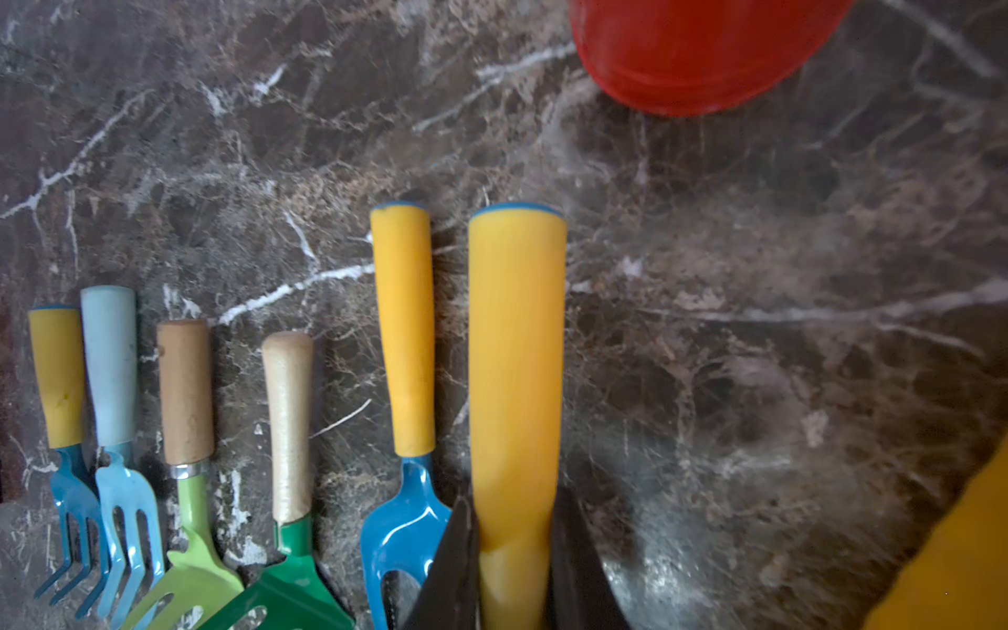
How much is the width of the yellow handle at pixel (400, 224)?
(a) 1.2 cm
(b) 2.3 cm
b
